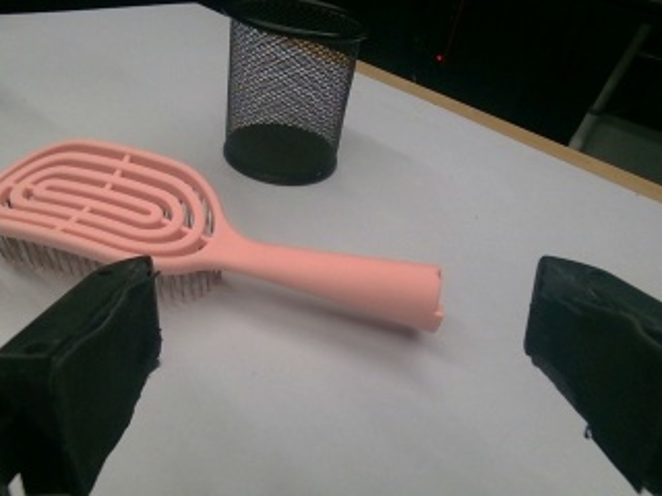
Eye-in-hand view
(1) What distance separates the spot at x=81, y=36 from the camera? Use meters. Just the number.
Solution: 0.453
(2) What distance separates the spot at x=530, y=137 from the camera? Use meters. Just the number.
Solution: 0.495
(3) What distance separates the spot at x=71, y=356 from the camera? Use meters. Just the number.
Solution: 0.059
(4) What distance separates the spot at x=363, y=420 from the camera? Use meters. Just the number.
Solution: 0.179
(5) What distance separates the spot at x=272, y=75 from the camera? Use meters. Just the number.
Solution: 0.259
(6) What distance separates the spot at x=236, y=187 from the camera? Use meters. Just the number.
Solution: 0.290
